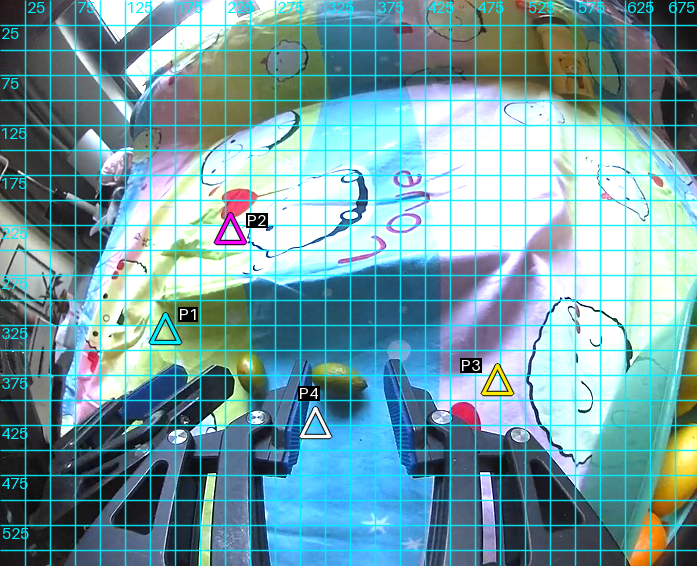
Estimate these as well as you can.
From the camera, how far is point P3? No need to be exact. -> Approximately 11 centimeters.
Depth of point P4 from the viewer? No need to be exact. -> Approximately 14 centimeters.
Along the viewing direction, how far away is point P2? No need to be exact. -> Approximately 23 centimeters.
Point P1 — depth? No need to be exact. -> Approximately 19 centimeters.
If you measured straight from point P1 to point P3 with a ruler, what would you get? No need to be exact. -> Approximately 24 centimeters.
